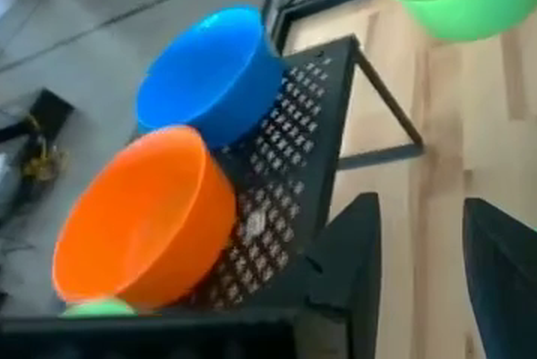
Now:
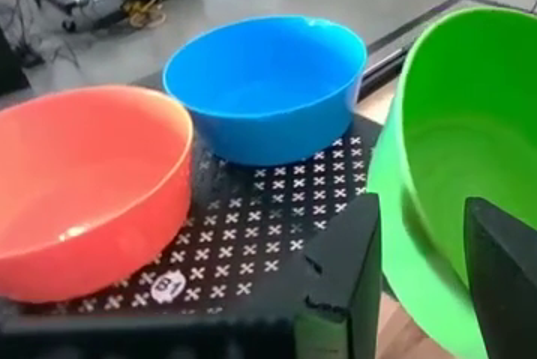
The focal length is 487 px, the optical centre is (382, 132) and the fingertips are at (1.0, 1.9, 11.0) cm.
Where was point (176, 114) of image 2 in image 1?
[177, 134]
